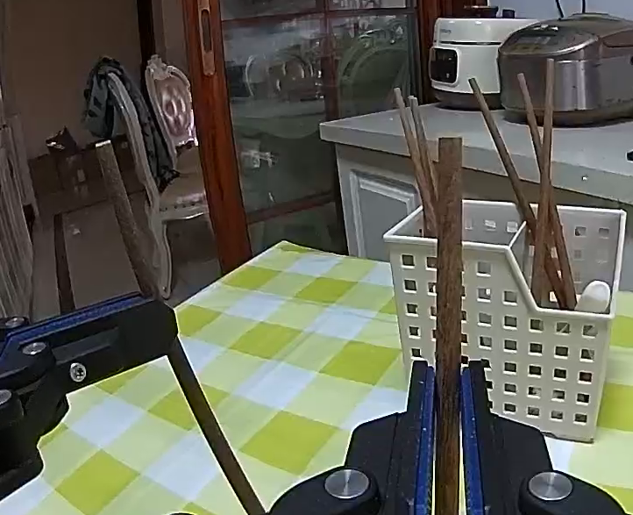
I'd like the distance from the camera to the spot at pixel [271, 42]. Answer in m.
~1.323m
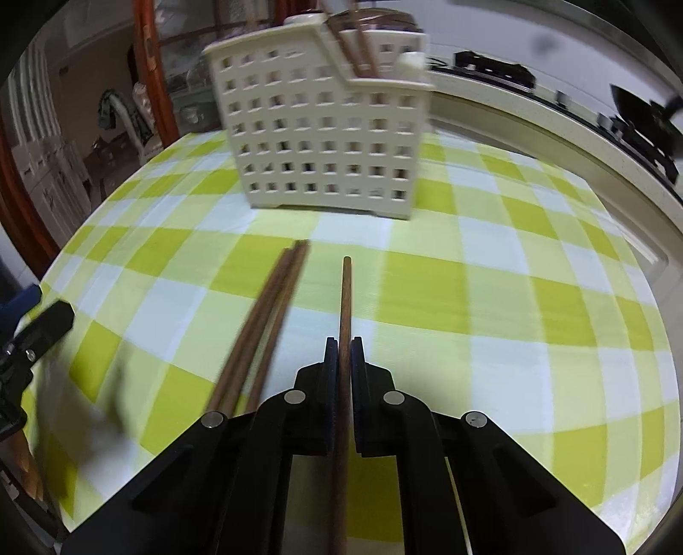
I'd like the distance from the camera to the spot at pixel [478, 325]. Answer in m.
~0.142m
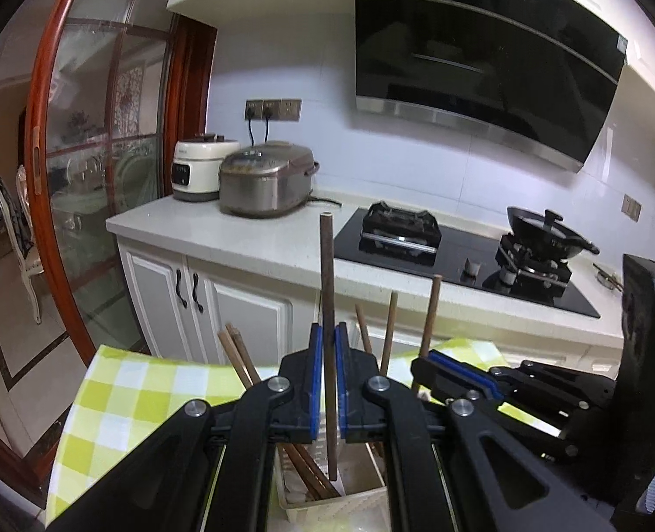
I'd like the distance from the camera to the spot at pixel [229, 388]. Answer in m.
~0.362m
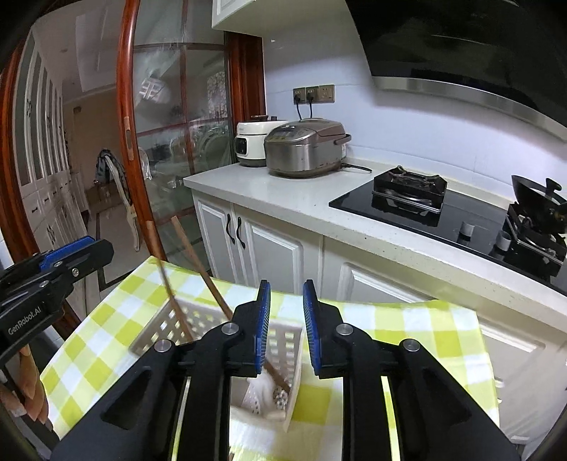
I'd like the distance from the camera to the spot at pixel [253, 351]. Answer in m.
~0.072m
